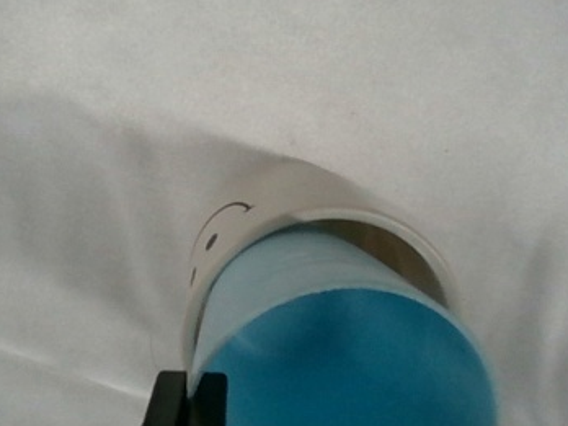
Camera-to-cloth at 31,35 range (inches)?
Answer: 9.7 inches
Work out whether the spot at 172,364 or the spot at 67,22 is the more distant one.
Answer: the spot at 172,364
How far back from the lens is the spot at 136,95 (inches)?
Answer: 10.3 inches
